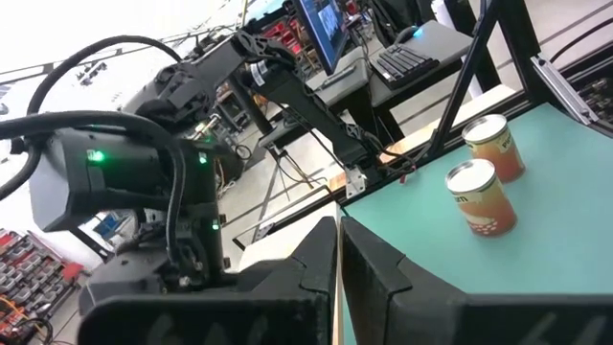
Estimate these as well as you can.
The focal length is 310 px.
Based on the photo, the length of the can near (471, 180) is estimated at 116 millimeters.
